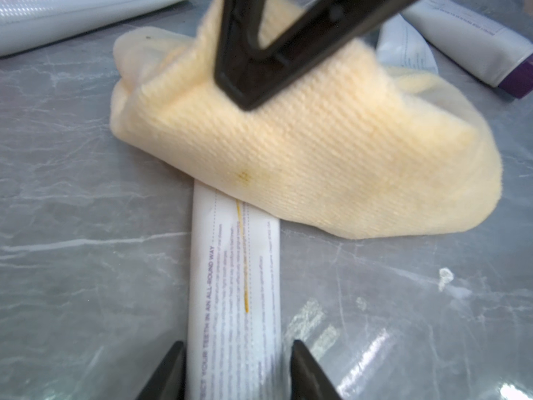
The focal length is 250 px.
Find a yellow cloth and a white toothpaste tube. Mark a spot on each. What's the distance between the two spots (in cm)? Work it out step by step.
Yellow cloth: pixel (365, 154), depth ~ 8.1 cm
White toothpaste tube: pixel (236, 387), depth ~ 8.4 cm
Offset in the image plane ~ 8.5 cm
Depth offset = 8.4 - 8.1 = 0.3 cm
Distance = sqrt(offset in the image plane**2 + depth offset**2) = sqrt(8.5**2 + 0.3**2) = 8.5 cm
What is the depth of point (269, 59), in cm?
6.8
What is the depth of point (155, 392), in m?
0.069
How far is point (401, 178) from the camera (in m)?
0.089
